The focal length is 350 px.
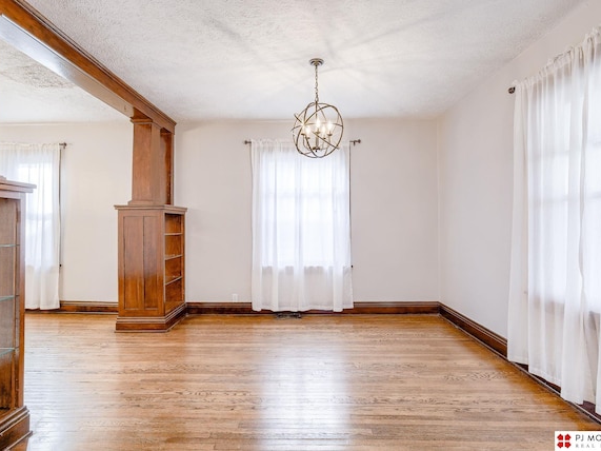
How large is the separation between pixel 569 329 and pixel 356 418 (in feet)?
5.22

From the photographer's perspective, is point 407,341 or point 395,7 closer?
point 395,7

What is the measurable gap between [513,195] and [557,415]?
1.83m

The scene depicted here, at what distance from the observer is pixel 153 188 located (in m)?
4.48

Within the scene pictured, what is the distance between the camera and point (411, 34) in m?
2.84

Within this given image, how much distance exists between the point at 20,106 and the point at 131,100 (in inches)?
76.0

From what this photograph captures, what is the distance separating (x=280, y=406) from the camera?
8.41 feet

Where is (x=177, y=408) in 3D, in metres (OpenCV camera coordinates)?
(-0.89, 1.32, 2.52)

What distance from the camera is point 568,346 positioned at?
243 cm

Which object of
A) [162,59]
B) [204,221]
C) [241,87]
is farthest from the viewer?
[204,221]

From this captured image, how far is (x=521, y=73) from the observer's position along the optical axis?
3.24m

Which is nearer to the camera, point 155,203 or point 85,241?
point 155,203

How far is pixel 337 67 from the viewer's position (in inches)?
135

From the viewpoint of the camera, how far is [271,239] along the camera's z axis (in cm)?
507

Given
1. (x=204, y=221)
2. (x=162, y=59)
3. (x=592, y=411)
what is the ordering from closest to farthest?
(x=592, y=411)
(x=162, y=59)
(x=204, y=221)

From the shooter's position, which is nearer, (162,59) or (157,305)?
(162,59)

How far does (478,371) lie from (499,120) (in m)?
2.44

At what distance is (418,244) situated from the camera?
17.1 feet

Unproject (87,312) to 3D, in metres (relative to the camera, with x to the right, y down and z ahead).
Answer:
(-3.19, 1.30, 5.18)

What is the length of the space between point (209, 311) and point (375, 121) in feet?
12.2

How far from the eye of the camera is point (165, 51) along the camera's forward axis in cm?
305

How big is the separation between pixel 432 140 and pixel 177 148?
3.78 m

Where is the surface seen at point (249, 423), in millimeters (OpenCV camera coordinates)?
(-341, 1328, 2345)
